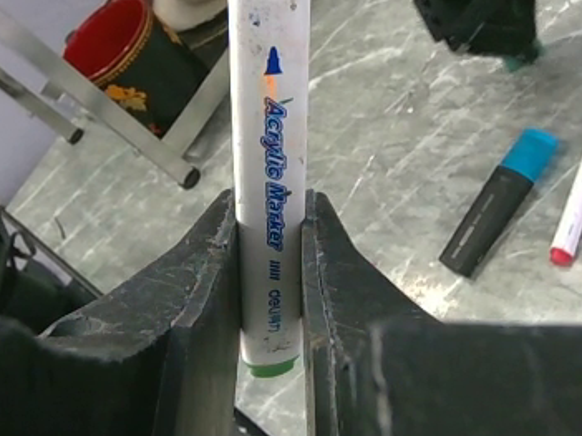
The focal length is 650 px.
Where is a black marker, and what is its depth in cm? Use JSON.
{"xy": [528, 158], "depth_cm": 41.2}
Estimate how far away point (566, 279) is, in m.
0.370
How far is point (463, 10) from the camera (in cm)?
39.5
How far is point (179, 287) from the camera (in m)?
0.089
